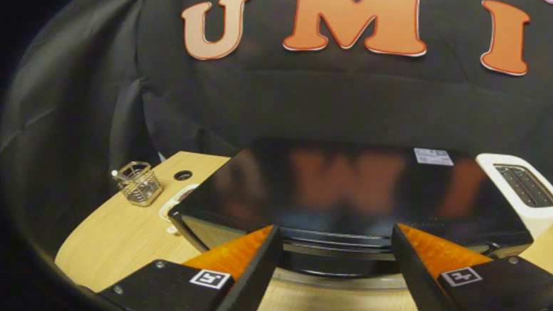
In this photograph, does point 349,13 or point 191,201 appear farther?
point 349,13

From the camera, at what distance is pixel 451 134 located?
1.641ft

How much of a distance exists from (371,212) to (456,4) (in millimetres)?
603

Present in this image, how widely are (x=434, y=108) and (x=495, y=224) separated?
1.483 feet

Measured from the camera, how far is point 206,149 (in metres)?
0.901

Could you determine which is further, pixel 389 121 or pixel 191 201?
pixel 389 121

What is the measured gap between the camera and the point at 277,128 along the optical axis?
70.8 centimetres

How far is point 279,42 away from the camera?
22.29 inches

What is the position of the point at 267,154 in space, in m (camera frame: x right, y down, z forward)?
(-0.014, -0.002, 0.350)

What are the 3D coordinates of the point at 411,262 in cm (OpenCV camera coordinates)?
(6.6, 6.6, 9.5)

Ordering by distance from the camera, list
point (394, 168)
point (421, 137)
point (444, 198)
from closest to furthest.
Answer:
point (444, 198) → point (394, 168) → point (421, 137)

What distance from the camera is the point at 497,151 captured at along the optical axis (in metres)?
0.455

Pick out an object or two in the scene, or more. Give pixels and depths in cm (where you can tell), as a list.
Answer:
- wooden table (116, 234)
- white slot toaster (527, 191)
- black toaster oven (345, 188): 25.1 cm
- wire basket (138, 183)

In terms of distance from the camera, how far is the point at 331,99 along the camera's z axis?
59.3cm

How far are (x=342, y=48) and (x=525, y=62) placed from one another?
0.523 metres

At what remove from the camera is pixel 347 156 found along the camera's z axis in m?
0.324

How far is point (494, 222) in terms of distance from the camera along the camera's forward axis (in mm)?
149

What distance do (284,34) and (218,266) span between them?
61.9cm
